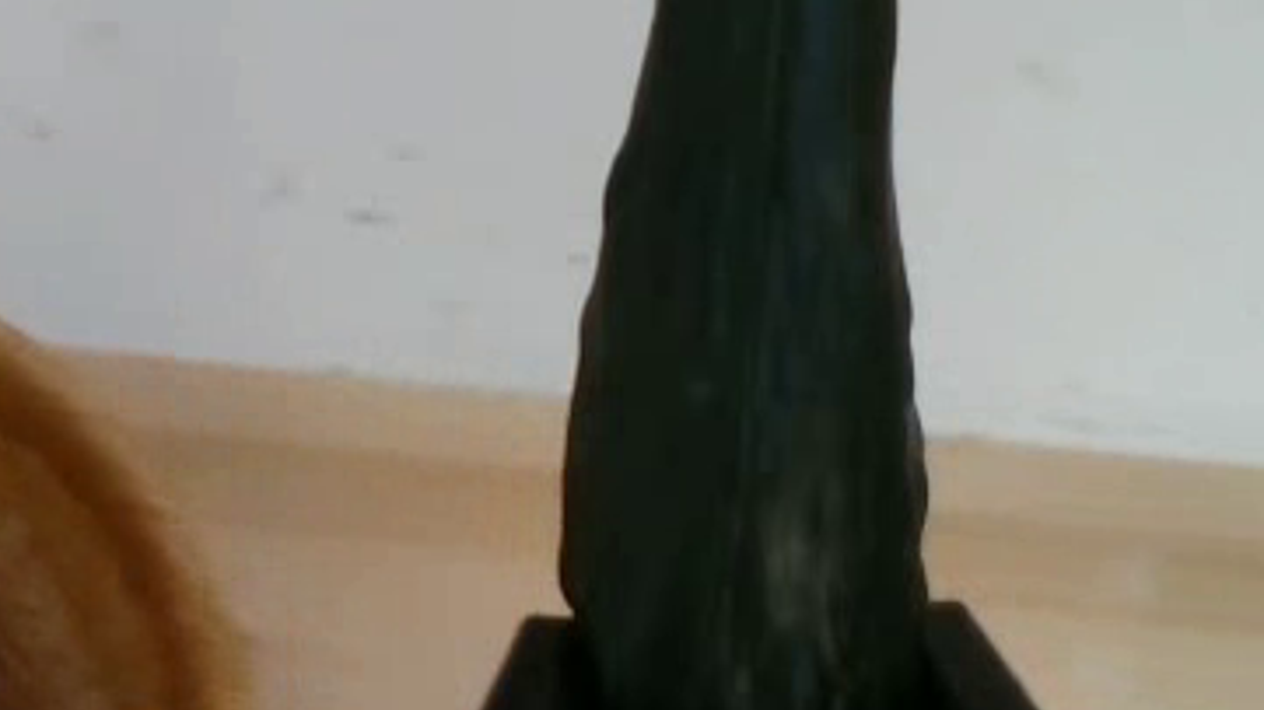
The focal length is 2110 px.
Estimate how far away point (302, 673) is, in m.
0.462
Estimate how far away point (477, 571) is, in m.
0.477
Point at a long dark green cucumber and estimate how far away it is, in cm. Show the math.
Position in the image: (744, 494)
Opposite edges: (586, 307), (904, 294)
Apparent size = sqrt((904 - 586)**2 + (307 - 294)**2) = 318 px
Physical size ~ 2.6 cm
Depth = focal length * physical size / apparent size = 2110 * 2.6 / 318 = 17.3 cm
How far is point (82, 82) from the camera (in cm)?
57.7
